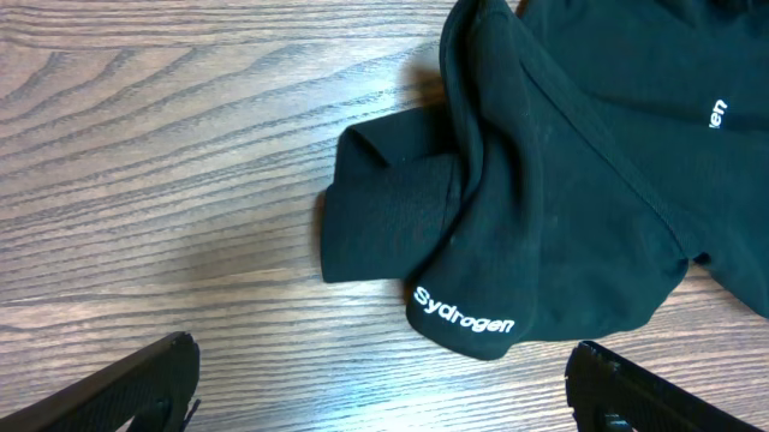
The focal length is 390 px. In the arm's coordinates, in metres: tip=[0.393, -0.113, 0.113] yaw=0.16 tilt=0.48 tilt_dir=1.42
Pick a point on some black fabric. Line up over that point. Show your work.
Black fabric: pixel (537, 196)
Going straight down, the gripper lands at: (351, 284)
Error right in the picture ≈ 0.070 m
Error up in the picture ≈ 0.042 m
Picture right, in the arm's axes = (cos(yaw), sin(yaw)) = (cos(0.16), sin(0.16)) = (0.987, 0.159)
Picture up, in the arm's axes = (-sin(yaw), cos(yaw)) = (-0.159, 0.987)
Move = error right × picture right + error up × picture up = 0.070 × (0.987, 0.159) + 0.042 × (-0.159, 0.987) = (0.062, 0.053) m
New position = tip + move = (0.393, -0.113) + (0.062, 0.053) = (0.455, -0.060) m
Distance to move = √(0.062² + 0.053²) = 0.082 m
Lined up before moving (within 0.02 m)? 0.082 ≥ 0.02, so no
